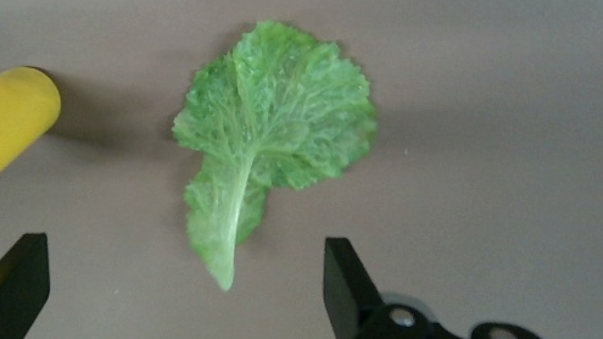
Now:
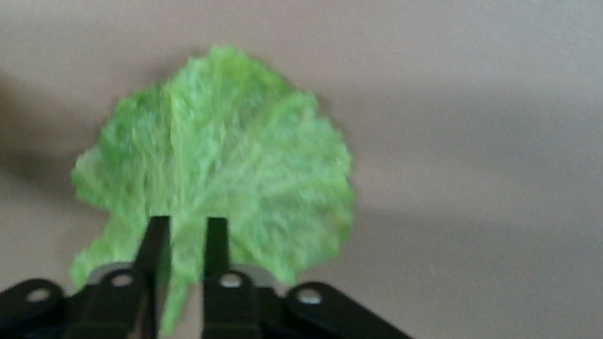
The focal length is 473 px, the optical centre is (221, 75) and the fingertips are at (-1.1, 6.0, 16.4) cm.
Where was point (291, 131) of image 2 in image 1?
[323, 71]
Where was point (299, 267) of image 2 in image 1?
[343, 165]
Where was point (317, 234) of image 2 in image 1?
[352, 141]
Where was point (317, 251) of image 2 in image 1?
[354, 152]
